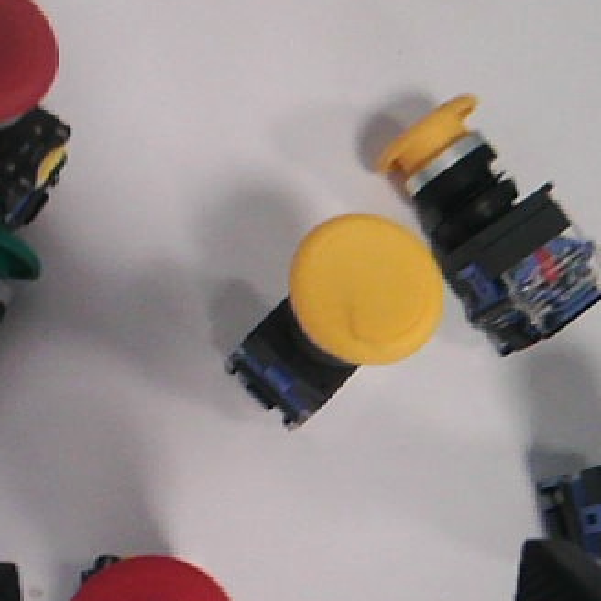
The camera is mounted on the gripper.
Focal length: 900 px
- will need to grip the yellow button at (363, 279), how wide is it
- 3.8 centimeters or so.
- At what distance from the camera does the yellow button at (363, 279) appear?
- The yellow button at (363, 279) sits about 21.7 centimeters away.
